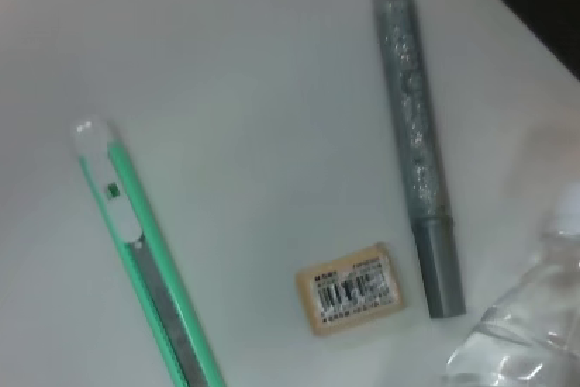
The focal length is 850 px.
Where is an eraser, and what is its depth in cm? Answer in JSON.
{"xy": [352, 289], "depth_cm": 28.1}
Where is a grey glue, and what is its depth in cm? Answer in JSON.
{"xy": [417, 199], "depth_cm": 28.2}
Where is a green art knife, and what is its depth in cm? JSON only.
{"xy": [159, 310], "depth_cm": 29.5}
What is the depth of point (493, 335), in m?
0.24
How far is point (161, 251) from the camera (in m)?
0.30
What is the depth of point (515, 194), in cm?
28.4
